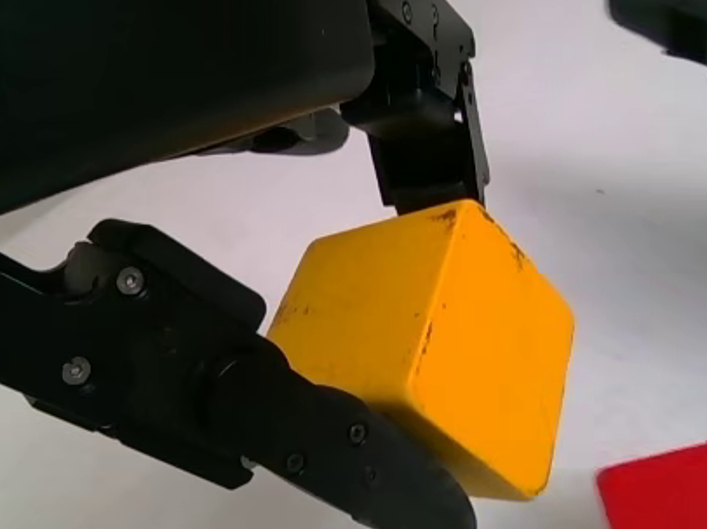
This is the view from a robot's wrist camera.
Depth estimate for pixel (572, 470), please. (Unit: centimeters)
25.1 cm
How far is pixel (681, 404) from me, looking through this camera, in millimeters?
259 mm
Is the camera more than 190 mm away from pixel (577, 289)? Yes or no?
Yes
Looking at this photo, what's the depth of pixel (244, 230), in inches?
16.0 in
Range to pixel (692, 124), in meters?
0.355 m
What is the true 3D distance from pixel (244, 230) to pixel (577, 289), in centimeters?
19.4 cm
